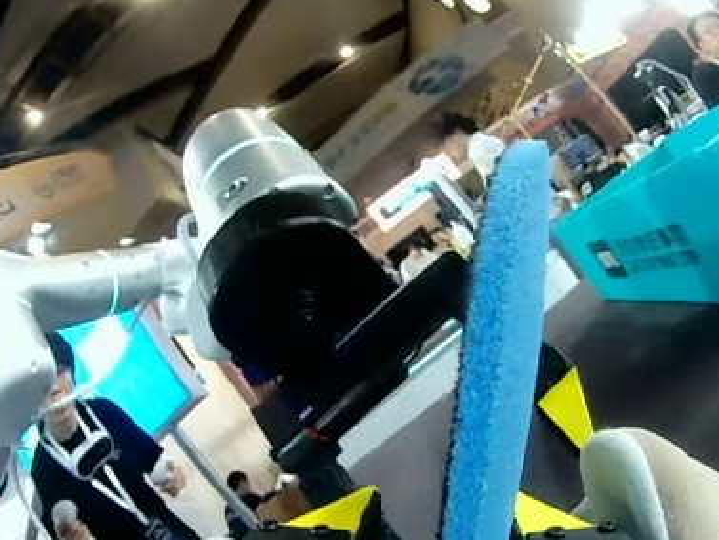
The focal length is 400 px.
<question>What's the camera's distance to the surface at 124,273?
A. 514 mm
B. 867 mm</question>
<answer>A.</answer>
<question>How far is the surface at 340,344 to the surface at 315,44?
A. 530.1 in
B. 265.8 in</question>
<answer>B.</answer>
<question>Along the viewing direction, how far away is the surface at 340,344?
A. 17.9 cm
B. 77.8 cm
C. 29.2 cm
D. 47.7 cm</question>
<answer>A.</answer>
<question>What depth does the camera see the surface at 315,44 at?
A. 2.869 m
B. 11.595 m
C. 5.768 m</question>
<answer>C.</answer>
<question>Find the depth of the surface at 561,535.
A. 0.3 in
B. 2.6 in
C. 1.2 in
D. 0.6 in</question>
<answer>B.</answer>
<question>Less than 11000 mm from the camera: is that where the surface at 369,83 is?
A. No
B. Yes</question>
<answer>B.</answer>
